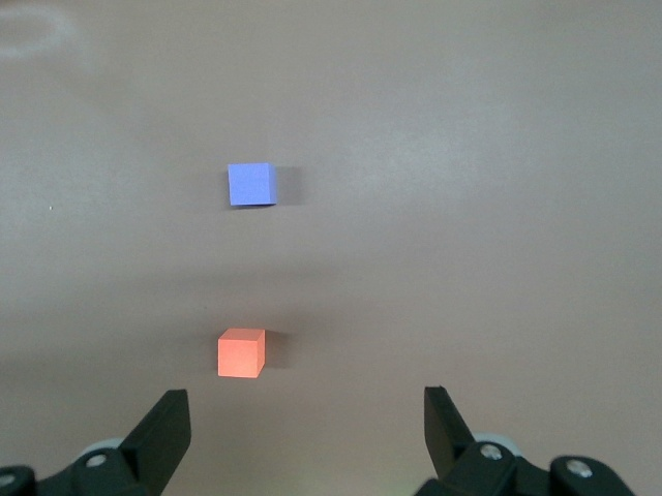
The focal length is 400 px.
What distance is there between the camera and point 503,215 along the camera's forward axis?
636mm

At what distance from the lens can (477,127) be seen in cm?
62.0

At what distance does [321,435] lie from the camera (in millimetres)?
694

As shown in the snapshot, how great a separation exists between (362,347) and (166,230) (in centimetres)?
38.0

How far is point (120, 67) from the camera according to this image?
2.054 feet

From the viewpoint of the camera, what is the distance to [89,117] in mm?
638

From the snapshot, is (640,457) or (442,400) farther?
(640,457)

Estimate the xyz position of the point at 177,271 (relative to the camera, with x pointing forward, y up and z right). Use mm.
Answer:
(667, -36, -261)

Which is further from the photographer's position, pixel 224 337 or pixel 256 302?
pixel 256 302

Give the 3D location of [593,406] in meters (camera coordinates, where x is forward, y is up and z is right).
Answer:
(0.670, -0.266, 0.439)

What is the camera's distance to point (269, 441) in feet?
2.293

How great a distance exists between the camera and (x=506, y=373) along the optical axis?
66.8cm

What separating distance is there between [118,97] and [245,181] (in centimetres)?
26.2

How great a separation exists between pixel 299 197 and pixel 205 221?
0.160 metres

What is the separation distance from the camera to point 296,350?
677 mm

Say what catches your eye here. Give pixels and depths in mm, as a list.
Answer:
- orange block (241, 352): 617 mm
- purple block (251, 185): 585 mm

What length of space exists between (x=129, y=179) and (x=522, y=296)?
0.669 m

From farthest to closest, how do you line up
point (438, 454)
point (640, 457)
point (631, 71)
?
point (640, 457)
point (631, 71)
point (438, 454)
